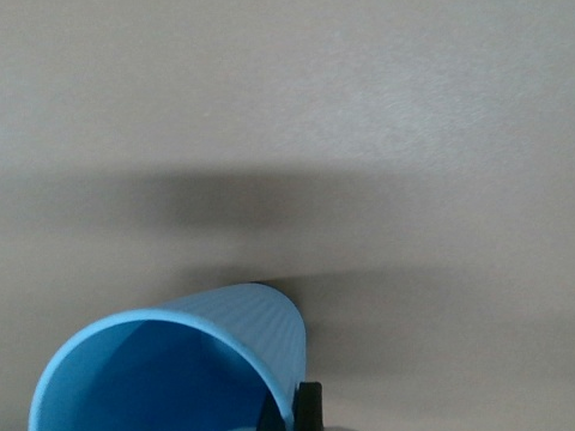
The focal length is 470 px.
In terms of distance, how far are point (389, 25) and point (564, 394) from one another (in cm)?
21.4

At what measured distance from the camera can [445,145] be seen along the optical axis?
223 mm

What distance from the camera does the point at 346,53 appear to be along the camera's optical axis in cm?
22.1

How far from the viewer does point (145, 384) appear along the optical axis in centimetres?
18.5

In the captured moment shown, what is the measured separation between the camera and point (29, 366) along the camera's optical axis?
0.260 m

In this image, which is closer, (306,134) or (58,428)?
(58,428)

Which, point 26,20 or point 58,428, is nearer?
point 58,428

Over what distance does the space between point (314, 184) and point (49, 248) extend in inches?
5.55

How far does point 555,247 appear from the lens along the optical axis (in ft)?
0.738

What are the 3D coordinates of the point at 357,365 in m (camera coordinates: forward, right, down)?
(0.244, 0.038, 0.081)

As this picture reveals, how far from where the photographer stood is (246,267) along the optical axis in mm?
241

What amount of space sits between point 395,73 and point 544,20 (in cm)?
7.3

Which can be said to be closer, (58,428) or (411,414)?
(58,428)

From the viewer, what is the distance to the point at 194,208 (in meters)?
0.239

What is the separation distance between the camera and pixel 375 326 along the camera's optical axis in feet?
0.786

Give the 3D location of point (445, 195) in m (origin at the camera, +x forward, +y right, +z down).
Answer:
(0.226, 0.079, -0.010)

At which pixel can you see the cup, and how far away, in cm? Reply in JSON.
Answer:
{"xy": [168, 387], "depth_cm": 19.6}
